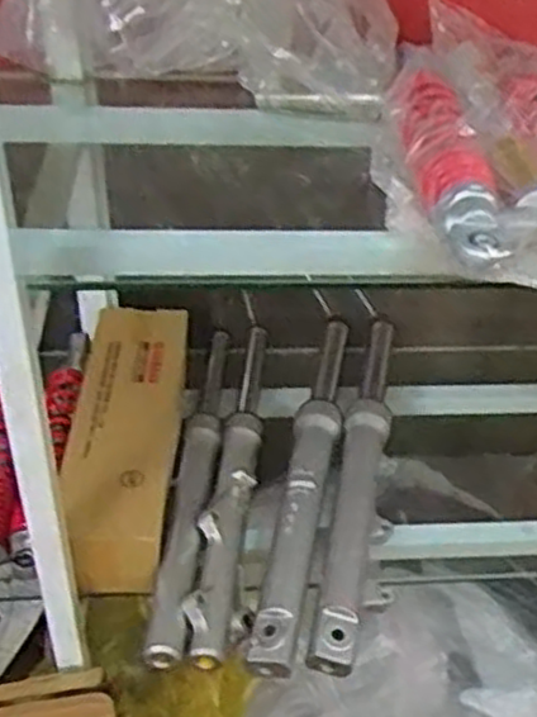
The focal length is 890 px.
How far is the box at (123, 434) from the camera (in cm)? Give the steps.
Edges: (144, 309), (96, 595)
Real size ≈ 30.9 cm
Size in pixels = √((144 − 96)² + (595 − 309)²) = 290 px
Depth = focal length × real size / size in pixels = 890 × 30.9 / 290 = 94.8 cm
